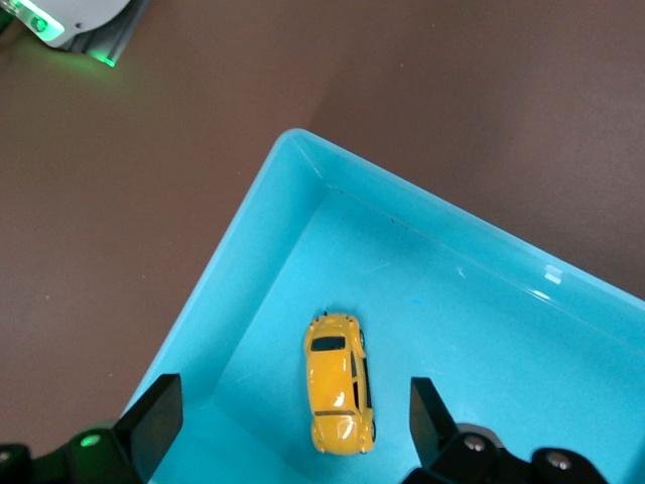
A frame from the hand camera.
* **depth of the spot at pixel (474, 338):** 29.3 centimetres
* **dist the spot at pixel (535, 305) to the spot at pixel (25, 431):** 48.7 centimetres
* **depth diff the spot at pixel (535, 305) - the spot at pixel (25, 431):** -10.3 centimetres
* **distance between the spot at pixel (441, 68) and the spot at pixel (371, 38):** 6.8 centimetres
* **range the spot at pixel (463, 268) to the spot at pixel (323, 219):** 12.0 centimetres
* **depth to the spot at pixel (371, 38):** 33.9 centimetres
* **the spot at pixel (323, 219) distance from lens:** 33.4 centimetres
